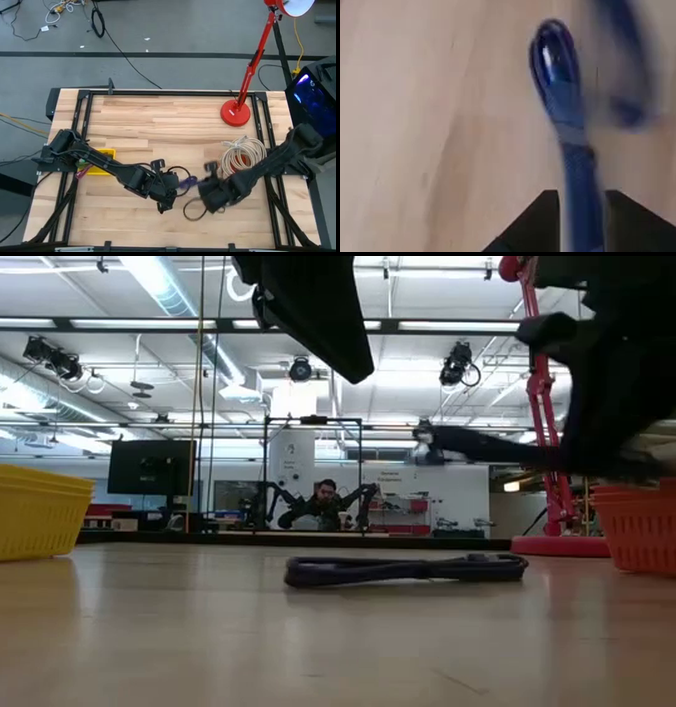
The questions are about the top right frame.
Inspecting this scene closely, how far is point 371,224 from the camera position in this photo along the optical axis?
256mm

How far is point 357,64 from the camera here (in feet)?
0.95

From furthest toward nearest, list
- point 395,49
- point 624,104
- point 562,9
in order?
1. point 395,49
2. point 562,9
3. point 624,104

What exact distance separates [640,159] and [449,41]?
150mm

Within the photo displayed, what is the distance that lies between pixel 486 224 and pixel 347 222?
0.305ft

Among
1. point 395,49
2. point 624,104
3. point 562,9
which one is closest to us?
point 624,104

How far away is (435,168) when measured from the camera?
255 mm

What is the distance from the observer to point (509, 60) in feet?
0.85

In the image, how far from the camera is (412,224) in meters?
0.25

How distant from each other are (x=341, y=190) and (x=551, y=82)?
0.16 meters

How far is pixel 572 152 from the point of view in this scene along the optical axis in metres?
0.23

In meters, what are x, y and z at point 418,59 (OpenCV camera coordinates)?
(-0.061, -0.046, 0.278)

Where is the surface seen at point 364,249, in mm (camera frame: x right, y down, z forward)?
(-90, 78, 253)

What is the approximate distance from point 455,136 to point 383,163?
0.05m

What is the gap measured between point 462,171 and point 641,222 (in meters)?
0.18

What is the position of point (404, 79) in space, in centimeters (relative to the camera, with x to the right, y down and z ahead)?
(-7.0, -3.1, 27.7)

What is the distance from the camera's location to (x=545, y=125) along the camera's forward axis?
9.58 inches

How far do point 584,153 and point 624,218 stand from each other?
0.15 metres

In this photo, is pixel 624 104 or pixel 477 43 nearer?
pixel 624 104

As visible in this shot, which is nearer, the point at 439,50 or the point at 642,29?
the point at 642,29

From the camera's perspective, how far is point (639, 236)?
7.3 centimetres

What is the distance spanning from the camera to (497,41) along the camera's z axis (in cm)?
26.6

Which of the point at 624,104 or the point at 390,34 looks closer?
the point at 624,104
